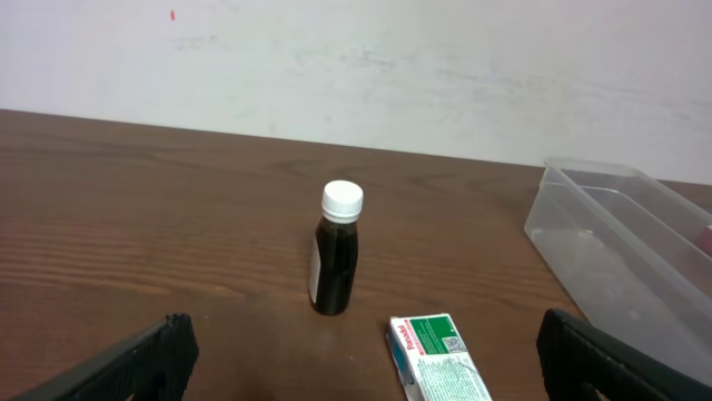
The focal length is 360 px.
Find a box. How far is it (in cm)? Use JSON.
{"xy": [436, 368], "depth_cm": 24.5}
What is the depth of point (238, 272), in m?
0.339
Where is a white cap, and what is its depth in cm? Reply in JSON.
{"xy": [342, 201], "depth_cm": 25.9}
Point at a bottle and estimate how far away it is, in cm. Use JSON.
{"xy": [335, 251], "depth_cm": 27.7}
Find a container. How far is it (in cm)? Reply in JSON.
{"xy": [614, 228], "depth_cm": 31.5}
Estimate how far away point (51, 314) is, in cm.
27.3
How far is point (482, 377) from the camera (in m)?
0.281
